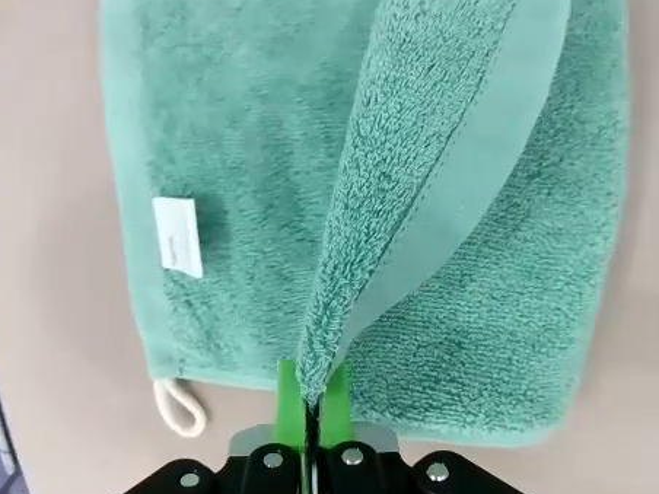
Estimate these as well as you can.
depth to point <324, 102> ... 0.185m
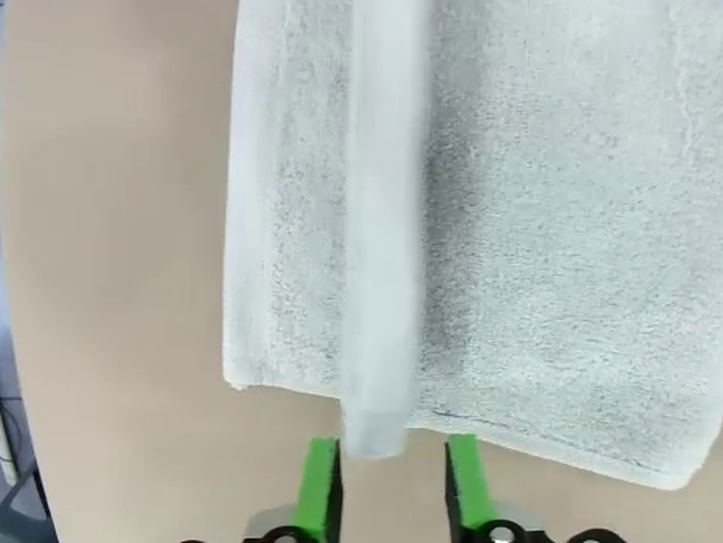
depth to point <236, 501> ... 0.227m
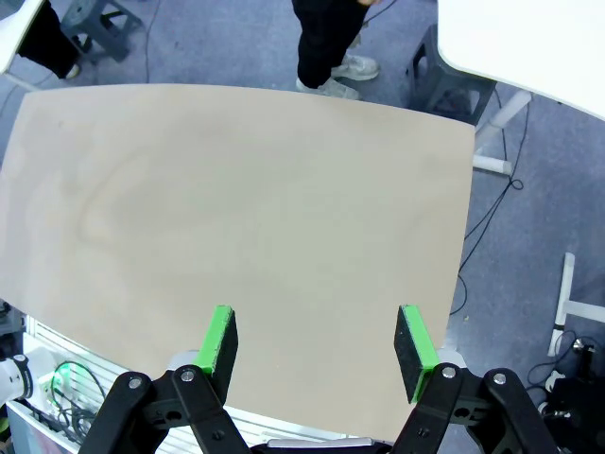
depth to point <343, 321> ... 0.569m
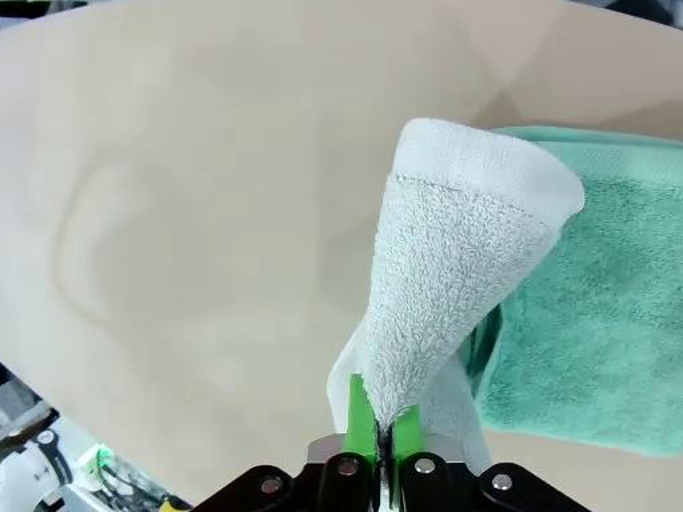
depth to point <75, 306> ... 0.553m
